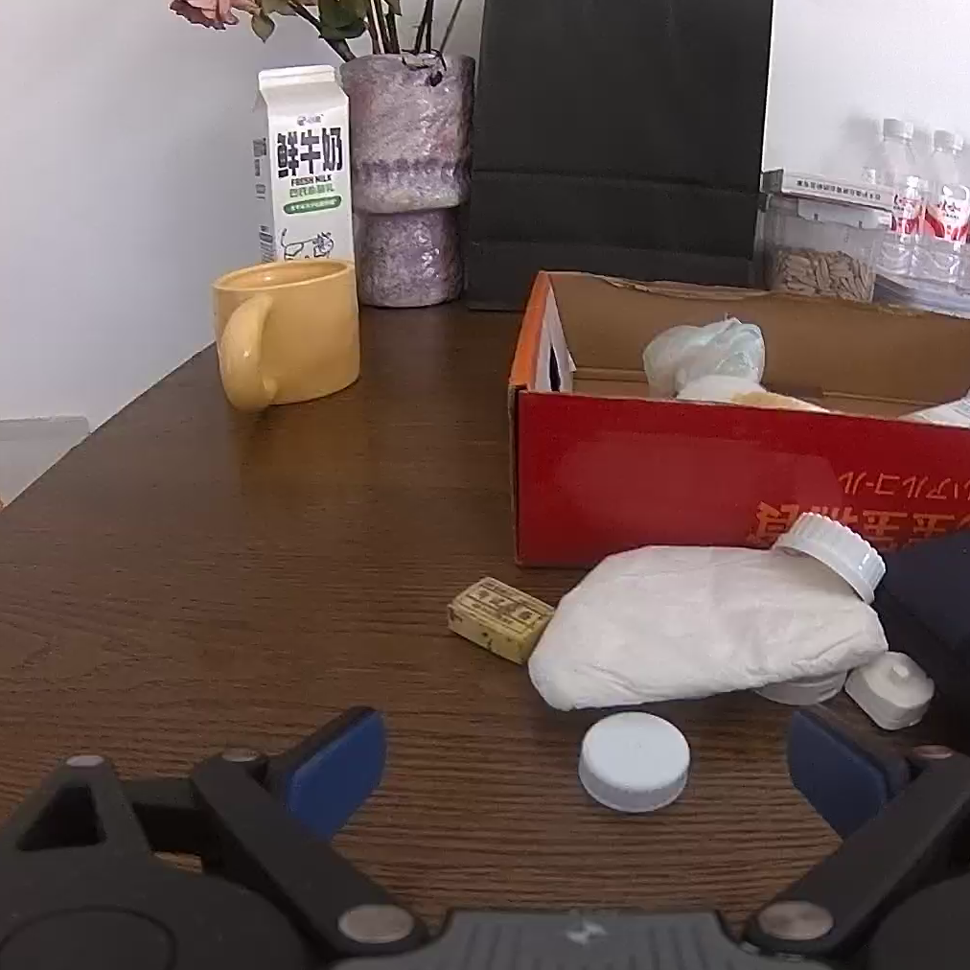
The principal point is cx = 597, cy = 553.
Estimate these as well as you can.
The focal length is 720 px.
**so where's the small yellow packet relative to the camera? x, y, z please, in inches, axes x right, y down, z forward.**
-1.1, 1.0, 9.1

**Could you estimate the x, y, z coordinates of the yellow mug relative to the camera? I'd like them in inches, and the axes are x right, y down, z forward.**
-7.0, -4.7, 15.5

